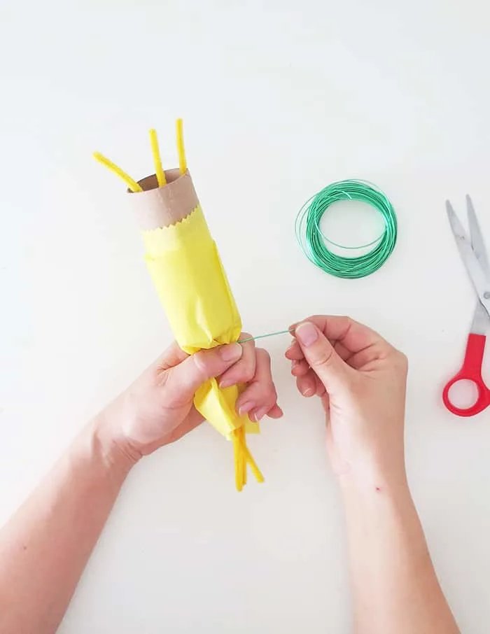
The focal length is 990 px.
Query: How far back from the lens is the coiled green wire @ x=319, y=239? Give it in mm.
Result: Depth: 778 mm.
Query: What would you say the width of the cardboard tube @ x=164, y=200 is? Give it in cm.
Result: Probably around 4.1 cm.
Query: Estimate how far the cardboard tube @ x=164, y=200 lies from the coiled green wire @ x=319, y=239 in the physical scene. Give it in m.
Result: Around 0.197 m.
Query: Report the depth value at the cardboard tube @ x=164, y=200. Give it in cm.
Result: Its depth is about 61.4 cm.
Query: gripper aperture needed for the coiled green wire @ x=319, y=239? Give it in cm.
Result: Maybe 7.6 cm.
